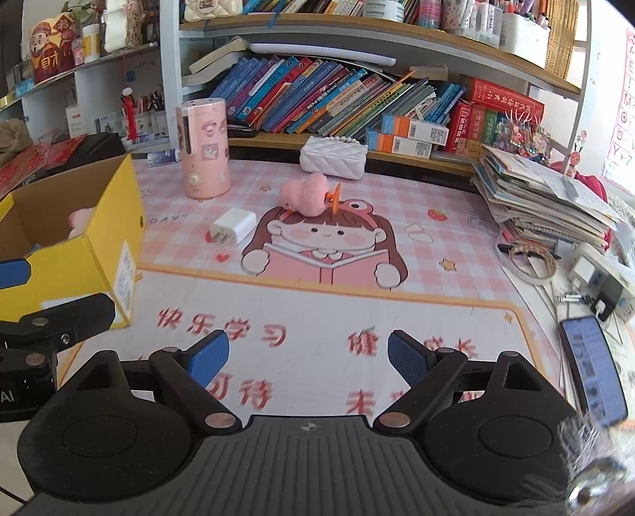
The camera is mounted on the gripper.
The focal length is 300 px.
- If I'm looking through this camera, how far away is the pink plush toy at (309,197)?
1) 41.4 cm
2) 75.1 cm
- 1
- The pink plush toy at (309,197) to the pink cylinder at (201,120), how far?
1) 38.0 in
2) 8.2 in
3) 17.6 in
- 2
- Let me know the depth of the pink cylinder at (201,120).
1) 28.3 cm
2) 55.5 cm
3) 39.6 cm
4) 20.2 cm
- 3
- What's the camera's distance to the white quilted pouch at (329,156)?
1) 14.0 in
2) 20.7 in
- 2
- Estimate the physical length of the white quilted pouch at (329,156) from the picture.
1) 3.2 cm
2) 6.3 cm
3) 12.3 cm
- 3
